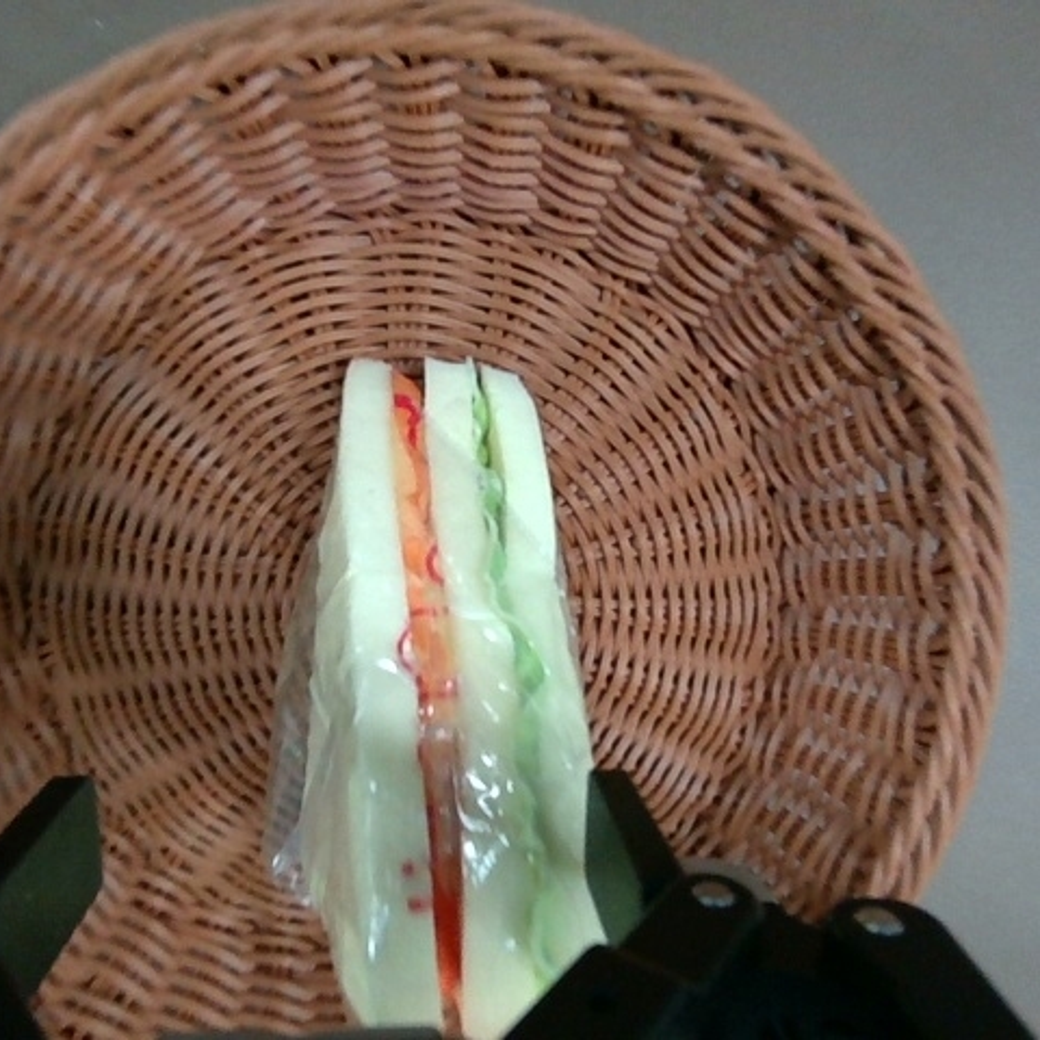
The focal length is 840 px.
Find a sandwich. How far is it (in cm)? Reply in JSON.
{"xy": [436, 739], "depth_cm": 16.0}
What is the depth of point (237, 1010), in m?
0.228
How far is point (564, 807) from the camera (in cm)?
16.2
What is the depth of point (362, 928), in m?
0.151
